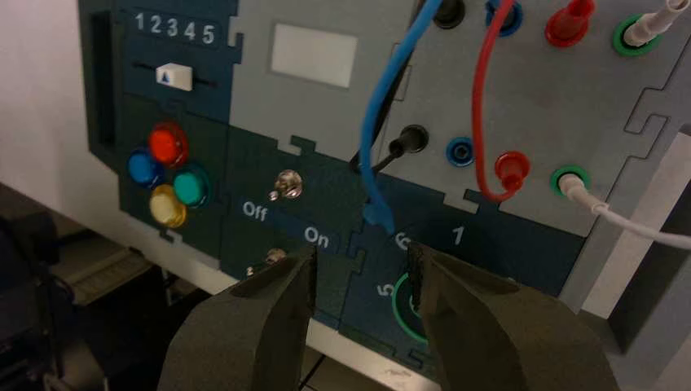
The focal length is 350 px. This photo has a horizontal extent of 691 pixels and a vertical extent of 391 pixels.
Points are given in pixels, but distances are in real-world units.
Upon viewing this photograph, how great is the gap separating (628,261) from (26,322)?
0.49 metres

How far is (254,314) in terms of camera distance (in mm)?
78

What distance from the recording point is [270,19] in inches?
7.33

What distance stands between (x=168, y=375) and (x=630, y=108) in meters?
0.17

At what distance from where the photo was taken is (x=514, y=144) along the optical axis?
151 millimetres

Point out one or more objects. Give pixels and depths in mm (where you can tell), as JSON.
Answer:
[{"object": "blue socket", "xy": [459, 150], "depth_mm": 161}, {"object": "green socket", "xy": [570, 180], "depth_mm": 136}, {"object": "black plug", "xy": [408, 141], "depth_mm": 155}, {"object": "blue wire", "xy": [370, 122]}]

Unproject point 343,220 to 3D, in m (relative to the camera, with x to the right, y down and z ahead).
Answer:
(0.002, 0.013, 0.198)

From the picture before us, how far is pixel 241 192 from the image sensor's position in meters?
0.23

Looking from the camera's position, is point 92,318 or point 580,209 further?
point 92,318

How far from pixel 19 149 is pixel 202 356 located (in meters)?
0.65

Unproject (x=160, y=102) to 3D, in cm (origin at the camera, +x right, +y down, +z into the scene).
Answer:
(-12.3, -6.5, 23.7)

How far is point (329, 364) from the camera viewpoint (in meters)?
0.49

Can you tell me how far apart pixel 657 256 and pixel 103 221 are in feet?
1.82

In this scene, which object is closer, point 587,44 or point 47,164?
point 587,44

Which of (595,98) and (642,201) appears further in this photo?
(642,201)

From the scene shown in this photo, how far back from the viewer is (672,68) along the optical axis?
12.3 centimetres

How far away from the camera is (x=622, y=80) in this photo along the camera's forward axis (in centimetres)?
13.0

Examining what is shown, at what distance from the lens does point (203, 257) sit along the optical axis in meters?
0.26
